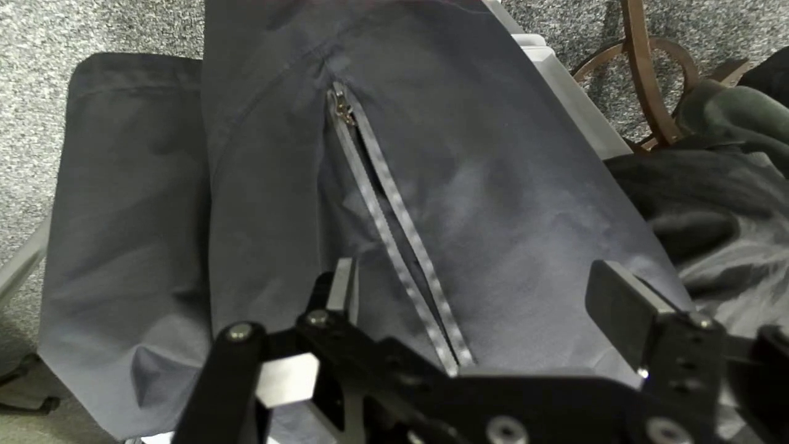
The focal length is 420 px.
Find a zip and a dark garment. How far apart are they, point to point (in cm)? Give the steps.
Zip: at (346, 113), depth ≈ 20.2 cm
Dark garment: at (456, 189), depth ≈ 19.7 cm
Difference across the image ≈ 6.3 cm
Depth difference = 20.2 − 19.7 = 0.5 cm
Total distance = √(difference across the image² + depth difference²) = √(6.3² + 0.5²) = 6.3 cm
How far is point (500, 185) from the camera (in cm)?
19.7
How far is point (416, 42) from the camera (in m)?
0.21
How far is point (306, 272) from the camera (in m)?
0.20
